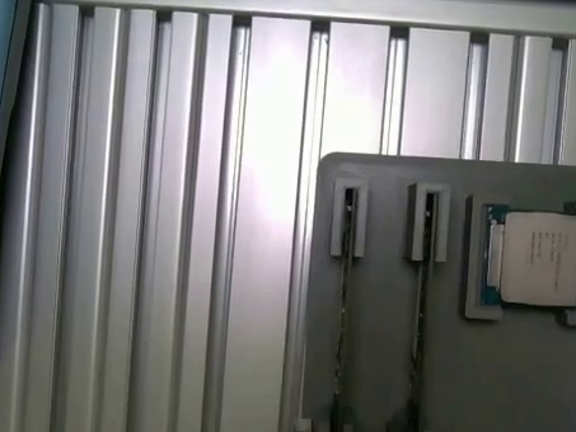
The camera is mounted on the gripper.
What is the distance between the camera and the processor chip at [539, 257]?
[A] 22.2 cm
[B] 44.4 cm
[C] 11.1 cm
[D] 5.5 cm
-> [A] 22.2 cm
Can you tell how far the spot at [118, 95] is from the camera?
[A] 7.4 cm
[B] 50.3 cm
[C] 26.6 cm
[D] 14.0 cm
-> [C] 26.6 cm
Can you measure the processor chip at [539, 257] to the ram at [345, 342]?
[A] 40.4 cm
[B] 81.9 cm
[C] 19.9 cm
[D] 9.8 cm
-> [D] 9.8 cm
